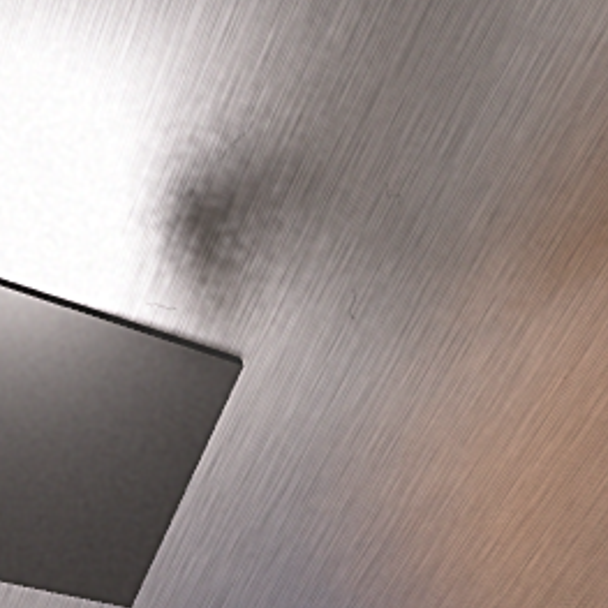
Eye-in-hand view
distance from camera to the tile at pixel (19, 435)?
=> Roughly 20.0 cm.
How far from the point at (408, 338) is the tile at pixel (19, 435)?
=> Roughly 11.0 cm.
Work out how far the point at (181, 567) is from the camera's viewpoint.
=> Roughly 23.2 cm.
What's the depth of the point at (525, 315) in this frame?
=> Roughly 22.3 cm.
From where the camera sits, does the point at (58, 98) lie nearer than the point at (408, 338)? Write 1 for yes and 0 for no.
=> 1
